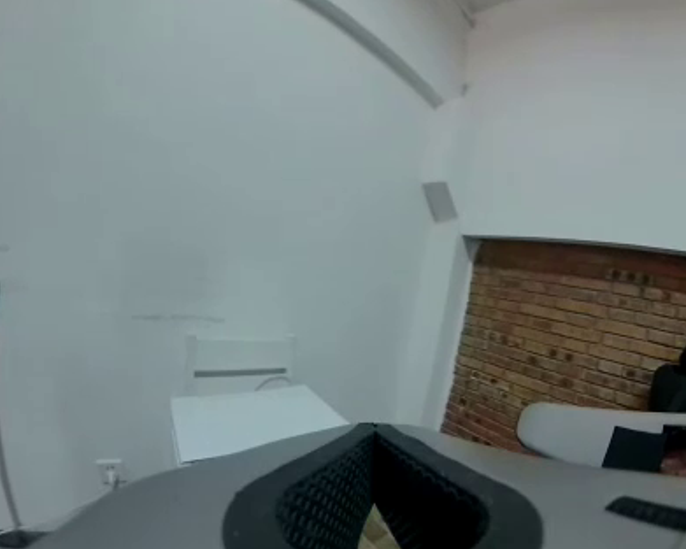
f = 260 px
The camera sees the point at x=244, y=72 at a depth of 708 millimetres.
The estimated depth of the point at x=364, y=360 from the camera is 1107 millimetres.
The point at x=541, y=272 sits 1037 millimetres from the camera.
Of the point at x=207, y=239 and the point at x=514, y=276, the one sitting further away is the point at x=514, y=276.
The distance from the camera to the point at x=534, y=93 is 985 millimetres.
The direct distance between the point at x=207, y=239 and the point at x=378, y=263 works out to 659 millimetres.
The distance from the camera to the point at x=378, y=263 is 1106 millimetres.
